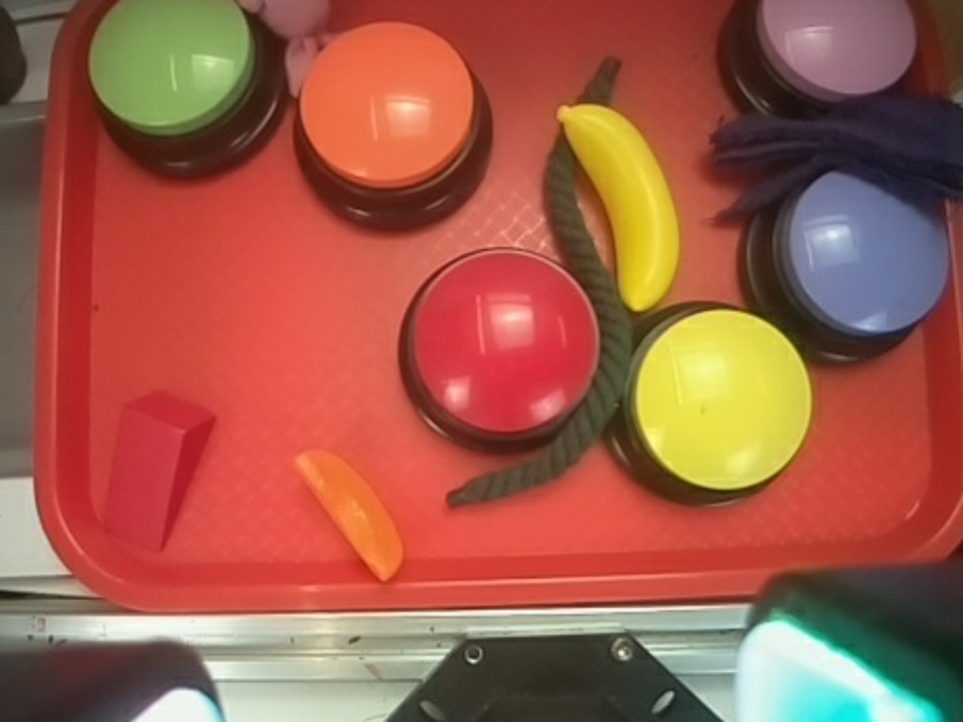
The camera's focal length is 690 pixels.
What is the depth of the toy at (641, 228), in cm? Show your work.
Actual size ≈ 8.4 cm
Edge pixels: (597, 106), (665, 296)
Apparent size = √((665 - 597)² + (296 - 106)²) = 202 px
Depth = focal length × actual size / apparent size = 690 × 8.4 / 202 = 28.7 cm
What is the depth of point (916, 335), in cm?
30.1
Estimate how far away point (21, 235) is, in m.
0.315
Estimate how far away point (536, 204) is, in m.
0.303
